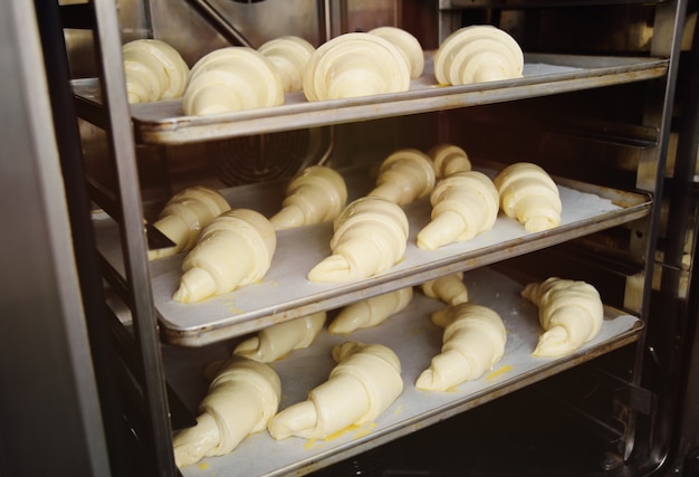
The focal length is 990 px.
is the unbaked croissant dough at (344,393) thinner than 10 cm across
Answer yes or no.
Yes.
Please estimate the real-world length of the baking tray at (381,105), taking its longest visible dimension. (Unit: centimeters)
51.5 cm.
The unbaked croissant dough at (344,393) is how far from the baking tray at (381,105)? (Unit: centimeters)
28.4 cm.
